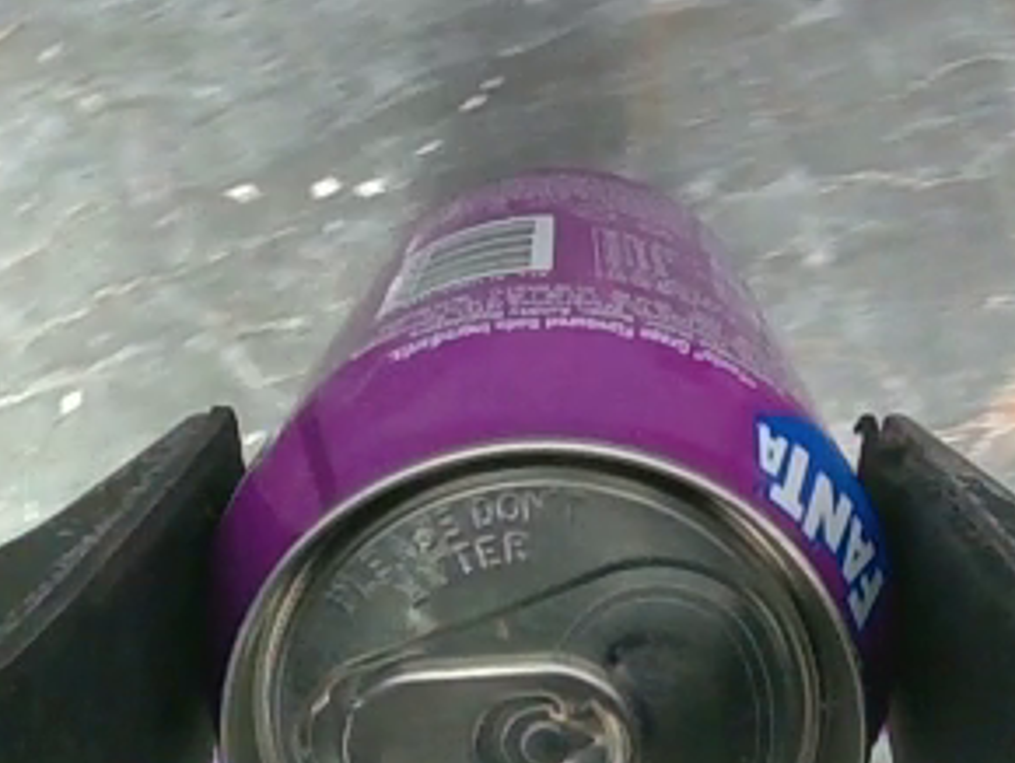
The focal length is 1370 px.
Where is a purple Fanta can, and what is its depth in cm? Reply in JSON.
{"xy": [551, 575], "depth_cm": 11.3}
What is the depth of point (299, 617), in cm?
11.4
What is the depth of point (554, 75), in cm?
22.9
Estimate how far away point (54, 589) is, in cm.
9.6
